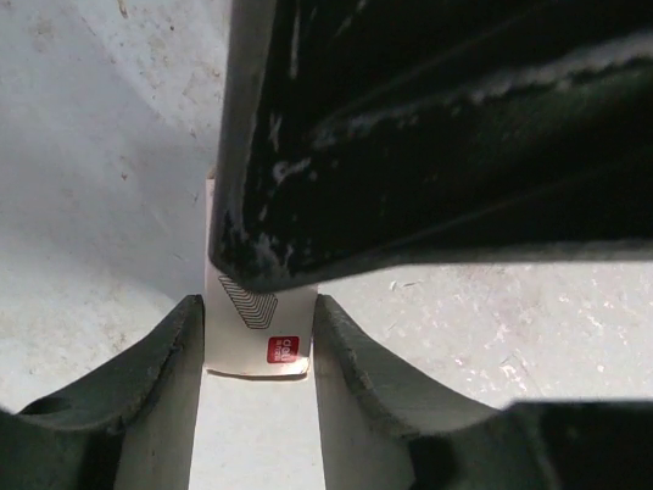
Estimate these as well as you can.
3D distance between the spot at (155, 115) and the spot at (63, 393) - 7.8 cm.
3D distance between the spot at (11, 107) and the spot at (183, 263) - 6.1 cm.
3D distance between the spot at (258, 200) and the spot at (351, 382) - 3.7 cm.
